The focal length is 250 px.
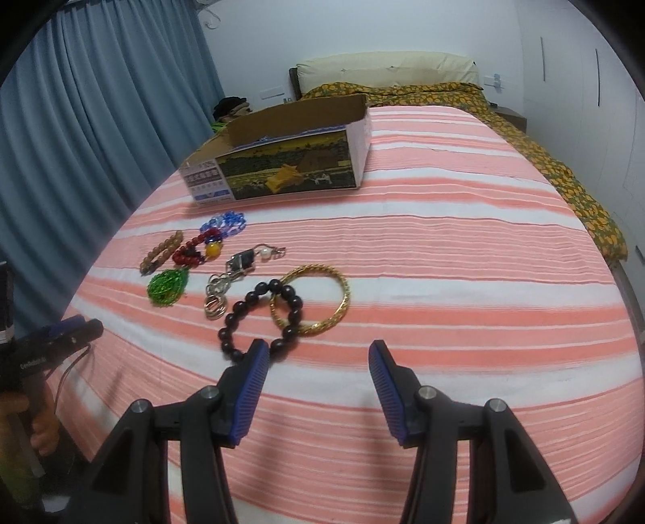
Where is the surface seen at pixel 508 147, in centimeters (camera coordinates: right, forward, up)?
(36.2, 31.4, 24.9)

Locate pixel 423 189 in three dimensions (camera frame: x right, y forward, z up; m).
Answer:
(0.129, 0.268, 0.109)

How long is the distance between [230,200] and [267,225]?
0.385ft

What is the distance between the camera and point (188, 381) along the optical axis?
17.4cm

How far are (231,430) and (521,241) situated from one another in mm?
276

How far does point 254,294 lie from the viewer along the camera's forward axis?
20.8 cm

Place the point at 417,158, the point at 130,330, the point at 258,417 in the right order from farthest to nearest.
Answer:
the point at 417,158
the point at 130,330
the point at 258,417

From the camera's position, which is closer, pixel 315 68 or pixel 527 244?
pixel 527 244

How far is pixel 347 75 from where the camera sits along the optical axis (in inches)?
62.44

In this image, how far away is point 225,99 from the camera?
195.1cm

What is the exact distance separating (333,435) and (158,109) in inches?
80.14

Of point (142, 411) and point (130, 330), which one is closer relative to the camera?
point (142, 411)

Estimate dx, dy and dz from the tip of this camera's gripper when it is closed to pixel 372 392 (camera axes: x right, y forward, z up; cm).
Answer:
(3.4, 1.4, -3.6)

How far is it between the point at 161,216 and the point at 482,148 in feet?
2.03

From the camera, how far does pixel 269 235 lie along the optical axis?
0.901 ft

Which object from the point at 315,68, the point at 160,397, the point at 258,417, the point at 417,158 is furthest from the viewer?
the point at 315,68

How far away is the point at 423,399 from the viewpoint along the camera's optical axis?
2.78 inches

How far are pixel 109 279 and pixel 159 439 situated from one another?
0.41 meters

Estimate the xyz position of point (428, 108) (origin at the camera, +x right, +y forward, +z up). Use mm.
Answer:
(318, 530, 487)

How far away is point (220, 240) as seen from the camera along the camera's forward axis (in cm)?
28.9

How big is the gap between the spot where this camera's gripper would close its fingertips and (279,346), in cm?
5.3

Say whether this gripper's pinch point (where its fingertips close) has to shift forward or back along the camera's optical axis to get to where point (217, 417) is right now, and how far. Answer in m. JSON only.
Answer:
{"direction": "back", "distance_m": 0.063}

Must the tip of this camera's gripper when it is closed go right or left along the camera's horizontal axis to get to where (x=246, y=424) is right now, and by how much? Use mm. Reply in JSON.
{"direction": "left", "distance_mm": 26}

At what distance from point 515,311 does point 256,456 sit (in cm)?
21.5

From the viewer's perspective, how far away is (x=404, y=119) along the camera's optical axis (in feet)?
1.54

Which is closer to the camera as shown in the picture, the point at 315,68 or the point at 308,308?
the point at 308,308

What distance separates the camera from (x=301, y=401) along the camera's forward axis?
5.88 inches
